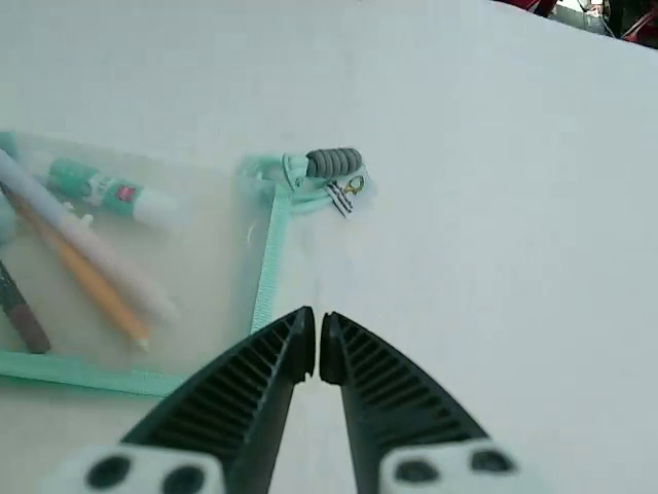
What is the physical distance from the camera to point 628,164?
0.382 metres

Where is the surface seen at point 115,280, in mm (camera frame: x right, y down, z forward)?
(-123, 18, 255)

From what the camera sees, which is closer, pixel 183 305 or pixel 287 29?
pixel 183 305

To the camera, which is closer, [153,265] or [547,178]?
[153,265]

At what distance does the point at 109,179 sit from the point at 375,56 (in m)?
0.214

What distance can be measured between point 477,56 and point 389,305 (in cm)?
23.4

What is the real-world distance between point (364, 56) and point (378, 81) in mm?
25

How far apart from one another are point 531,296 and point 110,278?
0.260 metres

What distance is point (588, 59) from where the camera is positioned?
1.376 feet

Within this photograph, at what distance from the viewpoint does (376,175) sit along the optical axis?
1.052 ft

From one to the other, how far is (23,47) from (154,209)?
14.1 cm

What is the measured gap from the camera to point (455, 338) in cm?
28.8

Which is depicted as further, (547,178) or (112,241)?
(547,178)

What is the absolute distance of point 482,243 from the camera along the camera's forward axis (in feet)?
1.047

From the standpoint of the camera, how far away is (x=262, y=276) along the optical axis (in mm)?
275

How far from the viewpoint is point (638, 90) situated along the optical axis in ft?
1.386

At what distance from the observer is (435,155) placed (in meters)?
0.338

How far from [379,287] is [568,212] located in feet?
0.539

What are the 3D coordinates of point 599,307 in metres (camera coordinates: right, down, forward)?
(0.179, 0.041, 0.320)

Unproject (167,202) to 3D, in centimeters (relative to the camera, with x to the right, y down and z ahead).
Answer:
(-10.4, -2.7, 27.9)

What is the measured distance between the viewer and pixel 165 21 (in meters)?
0.326
